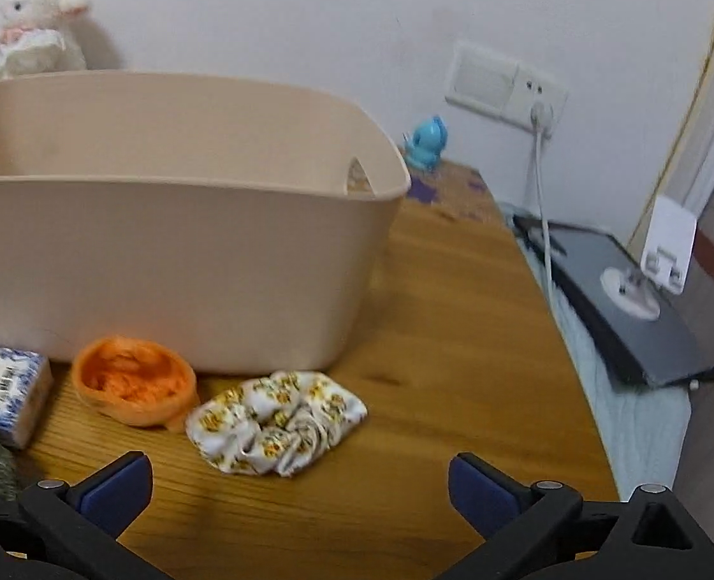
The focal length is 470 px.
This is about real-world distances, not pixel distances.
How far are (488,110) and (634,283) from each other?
0.319m

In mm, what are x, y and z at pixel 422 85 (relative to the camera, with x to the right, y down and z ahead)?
(97, -292, 629)

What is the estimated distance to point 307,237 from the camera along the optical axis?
19.4 cm

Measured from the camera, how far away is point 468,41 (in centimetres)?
58.9

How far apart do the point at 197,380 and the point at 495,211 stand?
440 mm

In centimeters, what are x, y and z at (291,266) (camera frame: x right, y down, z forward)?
(-2.8, -1.0, 20.2)

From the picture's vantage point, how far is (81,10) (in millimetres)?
465

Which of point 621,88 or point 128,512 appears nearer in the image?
point 128,512

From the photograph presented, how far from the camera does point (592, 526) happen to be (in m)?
0.078

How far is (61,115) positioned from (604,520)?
1.342 ft

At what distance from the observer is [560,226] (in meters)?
0.689

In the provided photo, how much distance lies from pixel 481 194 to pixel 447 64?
0.194 metres

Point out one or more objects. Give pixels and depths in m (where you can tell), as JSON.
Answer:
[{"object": "white stand", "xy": [623, 295], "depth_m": 0.566}, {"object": "beige plastic bin", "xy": [132, 257], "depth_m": 0.181}, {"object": "floral cloth", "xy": [278, 422]}, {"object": "orange cloth", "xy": [132, 378], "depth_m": 0.206}]

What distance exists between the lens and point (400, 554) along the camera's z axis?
0.192m

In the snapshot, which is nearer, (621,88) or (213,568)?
(213,568)

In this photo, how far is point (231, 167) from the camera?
0.364 m

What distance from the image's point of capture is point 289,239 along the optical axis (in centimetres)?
19.3
